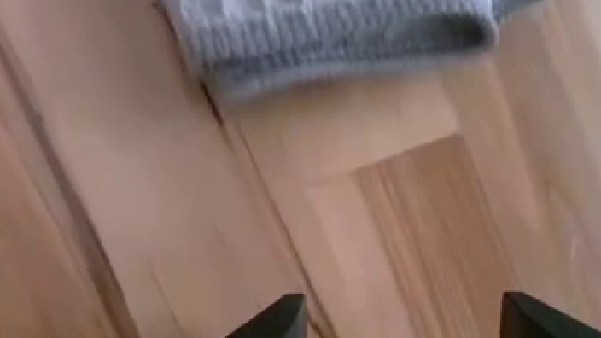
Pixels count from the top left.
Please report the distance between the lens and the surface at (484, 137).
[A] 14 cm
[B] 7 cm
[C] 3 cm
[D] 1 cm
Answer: [A]
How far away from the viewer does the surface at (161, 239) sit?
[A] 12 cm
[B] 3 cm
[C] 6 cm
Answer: [A]
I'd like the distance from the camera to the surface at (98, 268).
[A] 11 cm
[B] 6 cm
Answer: [A]
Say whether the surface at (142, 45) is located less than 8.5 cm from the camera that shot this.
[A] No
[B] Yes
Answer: [A]
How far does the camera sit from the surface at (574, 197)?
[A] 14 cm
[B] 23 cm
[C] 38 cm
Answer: [A]
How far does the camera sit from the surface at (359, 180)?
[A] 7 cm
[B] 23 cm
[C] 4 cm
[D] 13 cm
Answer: [D]
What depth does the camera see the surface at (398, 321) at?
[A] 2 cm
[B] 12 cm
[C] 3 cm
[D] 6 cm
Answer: [B]
